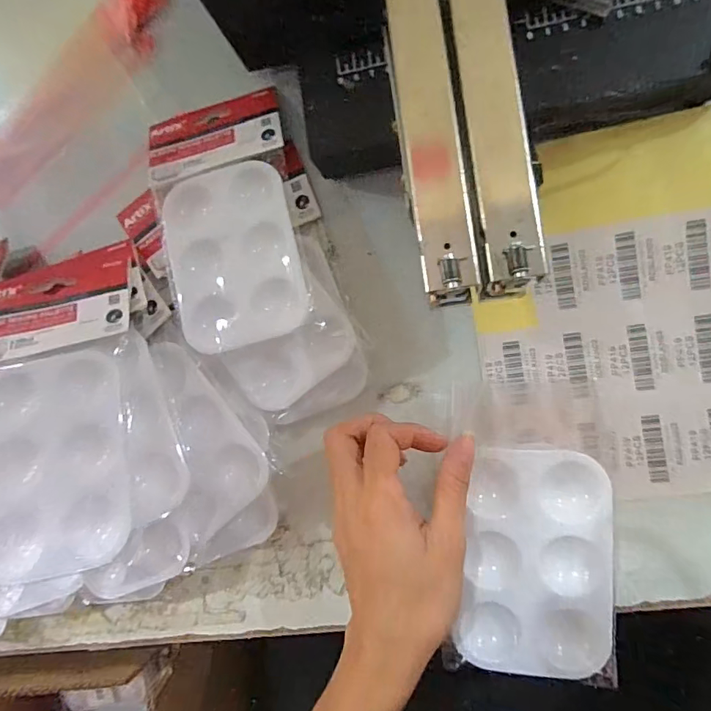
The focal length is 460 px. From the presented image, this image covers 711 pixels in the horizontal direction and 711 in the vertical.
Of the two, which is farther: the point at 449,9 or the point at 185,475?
the point at 185,475

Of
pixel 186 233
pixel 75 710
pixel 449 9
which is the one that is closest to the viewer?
pixel 449 9

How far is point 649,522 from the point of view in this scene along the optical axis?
29.8cm

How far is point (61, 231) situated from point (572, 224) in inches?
15.13

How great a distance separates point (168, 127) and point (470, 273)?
26.8 centimetres

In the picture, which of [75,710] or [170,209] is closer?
[170,209]

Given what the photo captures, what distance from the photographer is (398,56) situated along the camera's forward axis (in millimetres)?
219

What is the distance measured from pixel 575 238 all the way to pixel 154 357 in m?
0.29

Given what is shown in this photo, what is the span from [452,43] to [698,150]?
173mm

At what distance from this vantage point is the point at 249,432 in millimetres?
311

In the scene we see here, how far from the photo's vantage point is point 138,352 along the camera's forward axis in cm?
29.7

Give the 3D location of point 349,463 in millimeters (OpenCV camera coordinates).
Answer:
(-3, 60, 259)

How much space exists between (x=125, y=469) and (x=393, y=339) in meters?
0.19

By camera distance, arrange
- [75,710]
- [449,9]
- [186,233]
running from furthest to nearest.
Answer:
[75,710], [186,233], [449,9]

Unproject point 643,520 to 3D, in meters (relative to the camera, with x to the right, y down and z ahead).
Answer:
(0.188, 0.108, 0.298)

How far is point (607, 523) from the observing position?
9.84 inches

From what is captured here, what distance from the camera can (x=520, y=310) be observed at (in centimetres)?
31.0

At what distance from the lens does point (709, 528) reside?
29.2 cm

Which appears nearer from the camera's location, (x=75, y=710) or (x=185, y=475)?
(x=185, y=475)

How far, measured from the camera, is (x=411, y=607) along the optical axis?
222 millimetres

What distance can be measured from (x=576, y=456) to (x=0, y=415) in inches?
13.41

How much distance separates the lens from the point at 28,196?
36.8 centimetres

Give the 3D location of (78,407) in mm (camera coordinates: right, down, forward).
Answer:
(-168, 32, 285)
